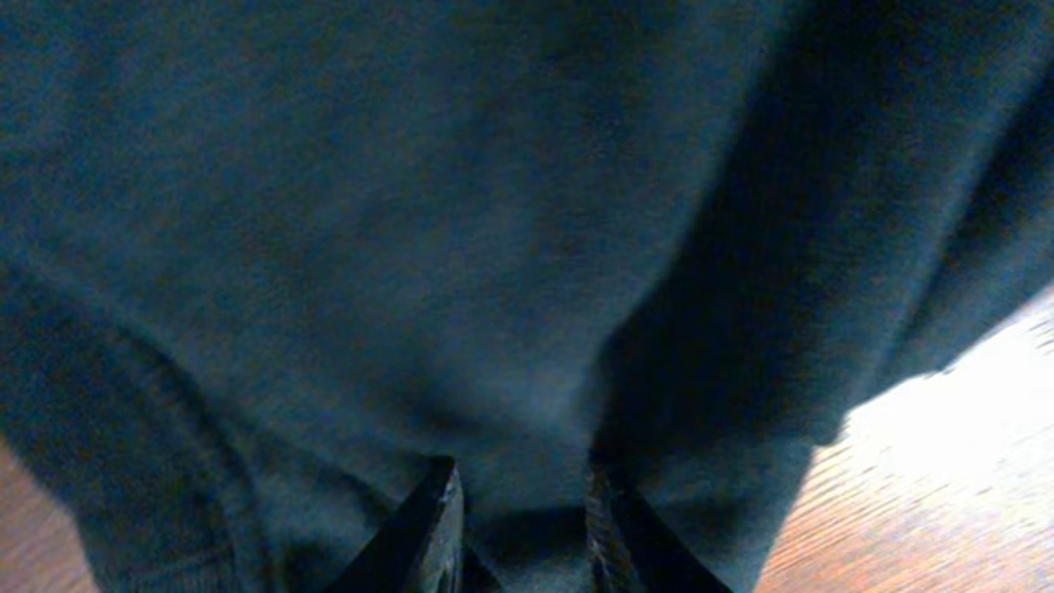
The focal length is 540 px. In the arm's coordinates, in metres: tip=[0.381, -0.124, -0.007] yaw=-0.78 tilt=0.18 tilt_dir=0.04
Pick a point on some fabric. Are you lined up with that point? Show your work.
Fabric: pixel (506, 236)
Where the gripper would land: (519, 468)
Gap right in the image ≈ -0.003 m
Gap up in the image ≈ 0.044 m
Image right, in the arm's axes = (cos(yaw), sin(yaw)) = (cos(-0.78), sin(-0.78)) = (0.711, -0.703)
Image up, in the arm's axes = (-sin(yaw), cos(yaw)) = (0.703, 0.711)
Move = gap right × image right + gap up × image up = -0.003 × (0.711, -0.703) + 0.044 × (0.703, 0.711) = (0.029, 0.033) m
Goal = tip + move = (0.381, -0.124) + (0.029, 0.033) = (0.410, -0.091) m
Distance to move = √(0.029² + 0.033²) = 0.044 m
Lined up (within 0.02 m)? 0.044 ≥ 0.02, so no
